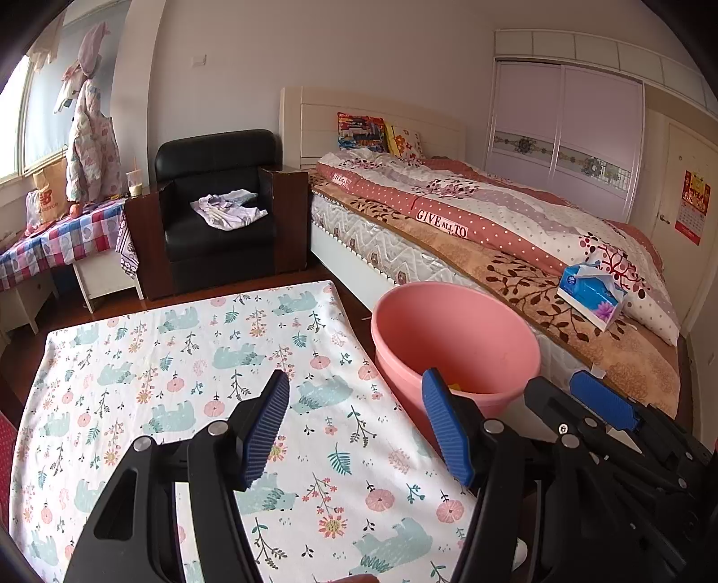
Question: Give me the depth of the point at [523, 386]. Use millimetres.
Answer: About 242 mm.

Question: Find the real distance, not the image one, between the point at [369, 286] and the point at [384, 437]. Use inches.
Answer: About 32.4 in.

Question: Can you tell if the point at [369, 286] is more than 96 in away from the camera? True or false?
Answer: False.

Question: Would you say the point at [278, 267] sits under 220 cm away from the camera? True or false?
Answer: True.

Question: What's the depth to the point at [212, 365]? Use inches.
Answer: About 11.2 in.

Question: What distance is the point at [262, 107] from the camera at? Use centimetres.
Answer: About 146.0 cm.

